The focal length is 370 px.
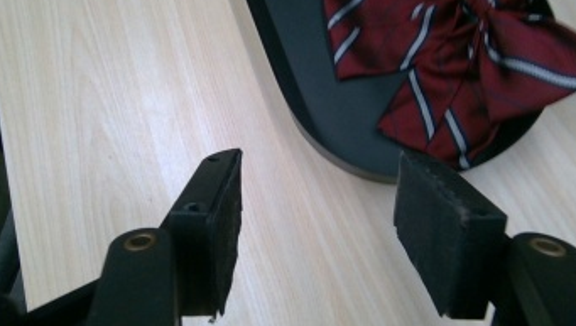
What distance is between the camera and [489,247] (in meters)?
0.07

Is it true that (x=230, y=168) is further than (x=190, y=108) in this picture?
No

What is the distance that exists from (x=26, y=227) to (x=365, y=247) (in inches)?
8.68

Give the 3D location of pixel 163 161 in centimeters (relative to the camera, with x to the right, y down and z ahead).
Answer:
(-8.2, -0.1, 24.1)

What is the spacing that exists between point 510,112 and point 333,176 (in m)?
0.10

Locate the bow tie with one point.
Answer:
[467, 56]

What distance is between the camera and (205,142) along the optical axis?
0.24 m

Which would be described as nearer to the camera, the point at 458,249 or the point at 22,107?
the point at 458,249

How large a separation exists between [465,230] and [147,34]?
0.26m

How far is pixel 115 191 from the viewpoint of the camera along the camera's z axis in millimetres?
240

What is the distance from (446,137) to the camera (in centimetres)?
21.0

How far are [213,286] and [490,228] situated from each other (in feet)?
0.18

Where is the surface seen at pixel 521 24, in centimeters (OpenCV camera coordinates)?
(11.9, -7.1, 18.5)

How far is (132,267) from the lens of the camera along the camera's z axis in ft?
0.20

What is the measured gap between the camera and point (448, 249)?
0.245 feet

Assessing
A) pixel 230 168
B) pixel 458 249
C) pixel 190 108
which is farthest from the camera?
pixel 190 108

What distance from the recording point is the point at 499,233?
0.07 m

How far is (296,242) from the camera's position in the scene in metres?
0.22
